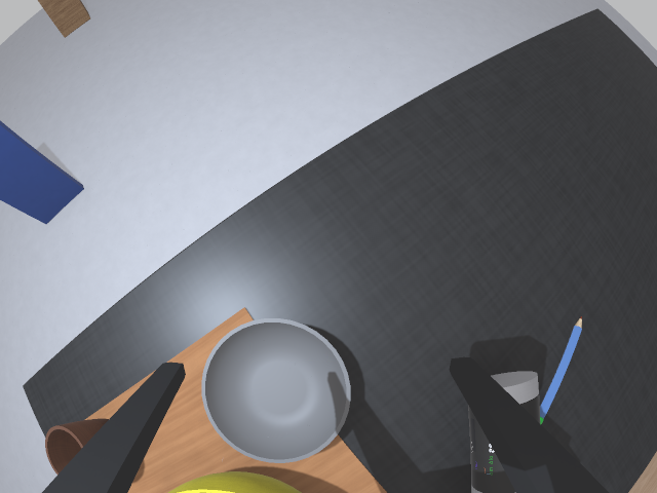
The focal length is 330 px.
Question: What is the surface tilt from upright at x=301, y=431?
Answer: 48°.

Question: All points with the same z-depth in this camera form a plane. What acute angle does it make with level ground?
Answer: 16°.

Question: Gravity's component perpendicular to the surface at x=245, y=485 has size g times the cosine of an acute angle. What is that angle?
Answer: 87°.

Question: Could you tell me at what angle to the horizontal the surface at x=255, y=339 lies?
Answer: 48°.

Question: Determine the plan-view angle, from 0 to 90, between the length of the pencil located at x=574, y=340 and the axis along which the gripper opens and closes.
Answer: 56°.

